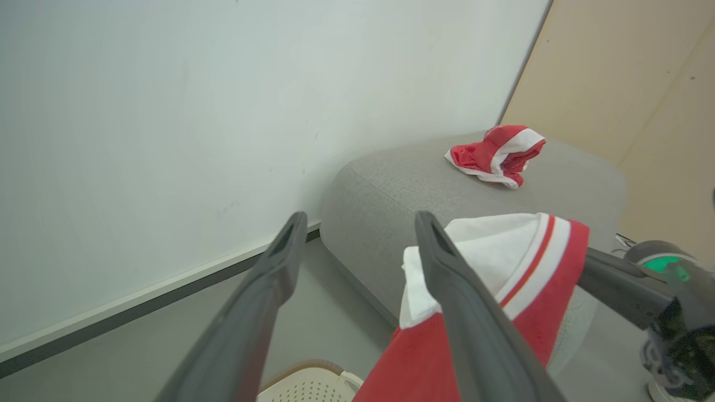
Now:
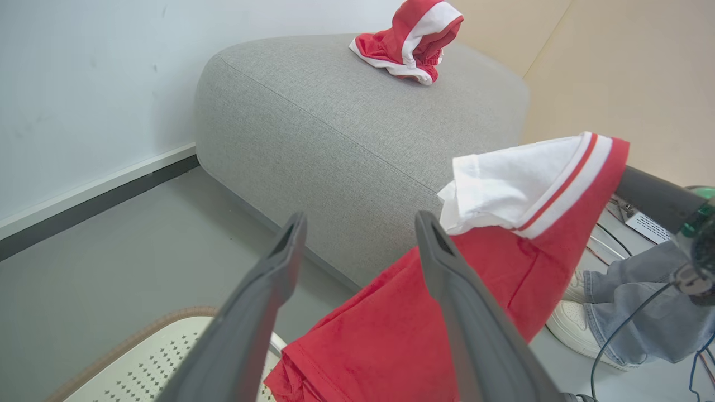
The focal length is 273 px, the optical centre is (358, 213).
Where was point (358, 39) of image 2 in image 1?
[453, 151]
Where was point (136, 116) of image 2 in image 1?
[285, 203]
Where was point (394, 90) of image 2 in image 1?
[483, 194]
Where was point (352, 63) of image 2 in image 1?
[448, 172]
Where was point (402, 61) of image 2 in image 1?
[490, 171]
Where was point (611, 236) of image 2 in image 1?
out of view
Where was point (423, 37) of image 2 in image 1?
[509, 154]
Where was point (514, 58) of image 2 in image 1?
[609, 145]
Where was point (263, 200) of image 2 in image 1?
[369, 274]
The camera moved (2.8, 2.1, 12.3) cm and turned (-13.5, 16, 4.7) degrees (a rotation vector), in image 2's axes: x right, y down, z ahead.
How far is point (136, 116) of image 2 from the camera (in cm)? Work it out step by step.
Same point in image 1: (285, 203)
Lens distortion: too large to triangulate
Depth ~ 49.6 cm
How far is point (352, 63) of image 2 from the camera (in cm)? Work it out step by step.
Same point in image 1: (448, 172)
Lens distortion: small
Without the rotation = (448, 172) rotated by (13.5, -16, -4.7) degrees = (365, 102)
Disparity in y = 102 - 63 = 39 px
Pixels from centre = 102 - 213 = -111 px
Depth = (focal length * move down - pixels from centre * move ahead) / disparity = (273 * 2.1 - (-111) * 12.3) / 39 = (573.3 - (-1365.3)) / 39 = 1938.6 / 39 = 49.7 cm
